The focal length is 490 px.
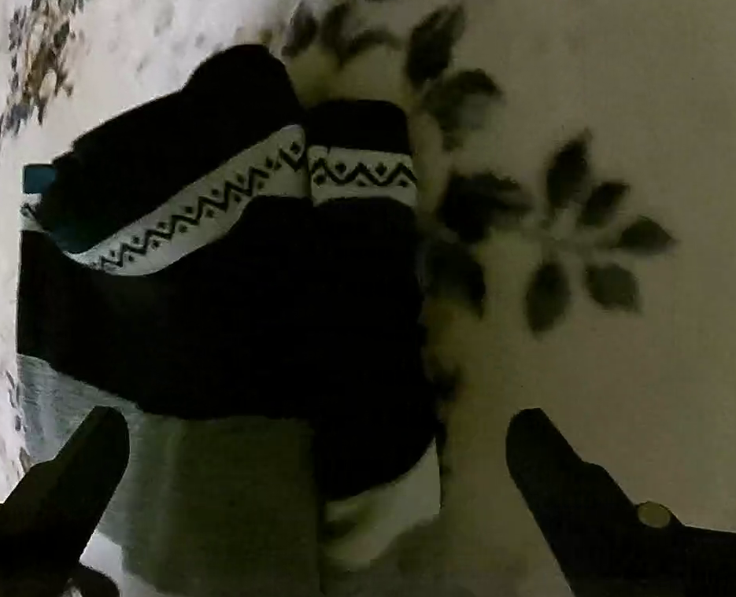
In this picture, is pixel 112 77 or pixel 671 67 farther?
pixel 112 77

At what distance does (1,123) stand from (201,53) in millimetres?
362

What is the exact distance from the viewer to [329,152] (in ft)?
0.493

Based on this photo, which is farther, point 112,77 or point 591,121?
point 112,77

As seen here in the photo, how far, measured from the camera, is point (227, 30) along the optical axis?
207 millimetres

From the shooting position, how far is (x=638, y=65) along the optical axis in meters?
0.122

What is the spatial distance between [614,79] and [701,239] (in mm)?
56

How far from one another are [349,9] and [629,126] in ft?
0.381

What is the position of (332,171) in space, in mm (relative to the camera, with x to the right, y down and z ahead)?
(-11, -40, 150)

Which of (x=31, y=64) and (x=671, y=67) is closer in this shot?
(x=671, y=67)

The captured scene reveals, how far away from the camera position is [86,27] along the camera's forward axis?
0.280m

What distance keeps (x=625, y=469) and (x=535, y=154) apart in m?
0.107

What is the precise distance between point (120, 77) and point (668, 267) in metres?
0.309

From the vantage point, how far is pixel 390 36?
16.4 cm

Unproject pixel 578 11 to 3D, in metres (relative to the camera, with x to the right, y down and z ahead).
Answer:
(0.071, -0.091, 0.128)

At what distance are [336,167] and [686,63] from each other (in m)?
0.119

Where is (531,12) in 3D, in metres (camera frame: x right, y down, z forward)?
(0.057, -0.093, 0.135)

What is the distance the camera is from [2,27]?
0.398 m

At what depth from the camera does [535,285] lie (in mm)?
151

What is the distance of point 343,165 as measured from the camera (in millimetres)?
151

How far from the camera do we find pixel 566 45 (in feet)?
0.434
